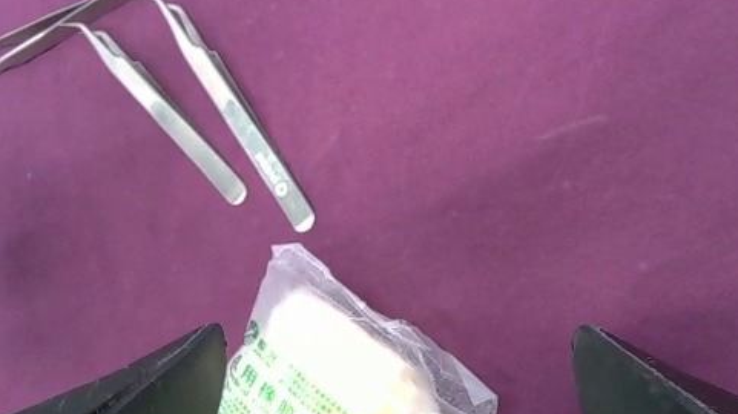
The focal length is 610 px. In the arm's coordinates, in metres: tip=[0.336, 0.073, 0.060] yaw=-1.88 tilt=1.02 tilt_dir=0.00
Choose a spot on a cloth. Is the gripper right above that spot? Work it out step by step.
Cloth: at (556, 112)
Going straight down, the gripper lands at: (462, 335)
Gap right in the image ~ 0.031 m
Gap up in the image ~ 0.065 m
Image right, in the arm's axes = (cos(yaw), sin(yaw)) = (cos(-1.88), sin(-1.88)) = (-0.304, -0.953)
Image up, in the arm's axes = (-sin(yaw), cos(yaw)) = (0.953, -0.304)
Move = gap right * image right + gap up * image up = 0.031 * (-0.304, -0.953) + 0.065 * (0.953, -0.304) = (0.053, -0.049) m
New position = tip + move = (0.336, 0.073) + (0.053, -0.049) = (0.389, 0.024) m
Length of the move = sqrt(0.053**2 + (-0.049)**2) = 0.072 m
Lined up (within 0.02 m)? 0.072 >= 0.02, so no
